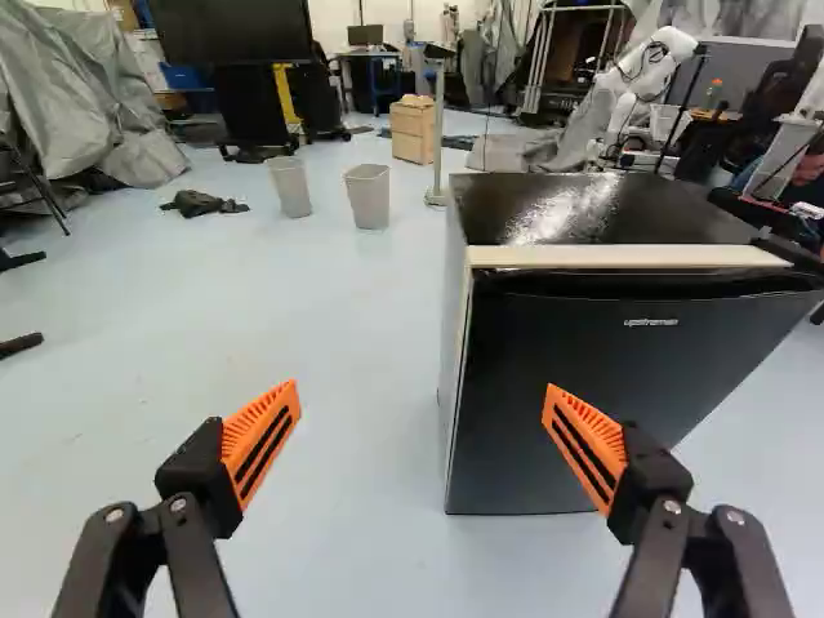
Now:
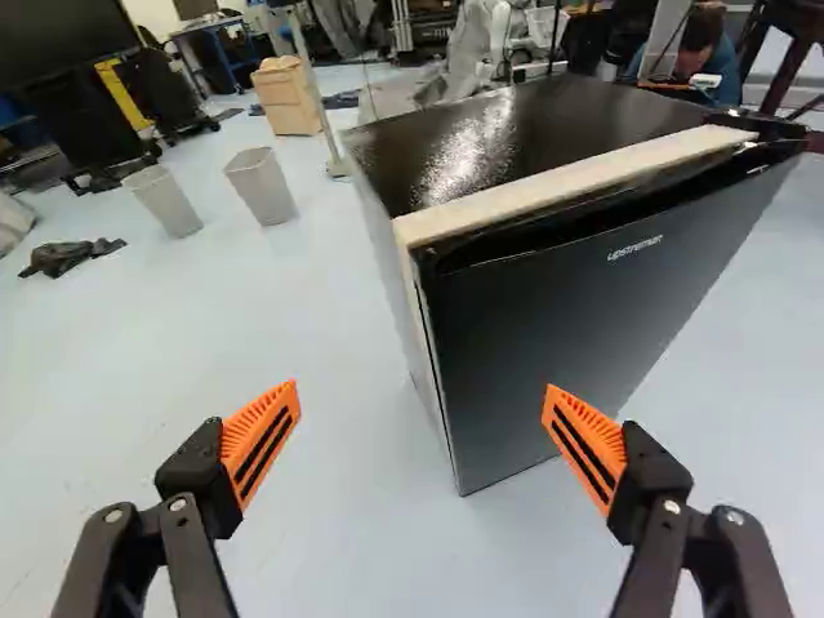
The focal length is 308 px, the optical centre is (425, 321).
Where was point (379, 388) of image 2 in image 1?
[407, 393]
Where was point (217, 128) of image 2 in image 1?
[348, 139]
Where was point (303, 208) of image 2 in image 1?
[396, 223]
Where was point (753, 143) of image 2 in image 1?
[785, 271]
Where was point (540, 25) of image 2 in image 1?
[661, 120]
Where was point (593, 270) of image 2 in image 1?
[615, 330]
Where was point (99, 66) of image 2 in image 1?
[276, 66]
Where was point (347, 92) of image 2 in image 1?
[466, 136]
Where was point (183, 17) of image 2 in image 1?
[351, 42]
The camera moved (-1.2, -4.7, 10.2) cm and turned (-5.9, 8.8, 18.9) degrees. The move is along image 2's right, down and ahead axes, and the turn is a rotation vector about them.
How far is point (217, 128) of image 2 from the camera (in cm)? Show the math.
Same point in image 1: (348, 139)
Lens distortion: small
Corrected for the turn = (348, 139) rotated by (5.9, -8.8, -18.9) degrees = (219, 128)
Parallax in x = 219 - 217 = 2 px, too small to triangulate
Depth: about 404.5 cm
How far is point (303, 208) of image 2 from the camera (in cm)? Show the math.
Same point in image 1: (396, 223)
Lens distortion: small
Corrected for the turn = (396, 223) rotated by (5.9, -8.8, -18.9) degrees = (308, 207)
Parallax in x = 308 - 303 = 5 px, too small to triangulate
Depth: about 216.4 cm
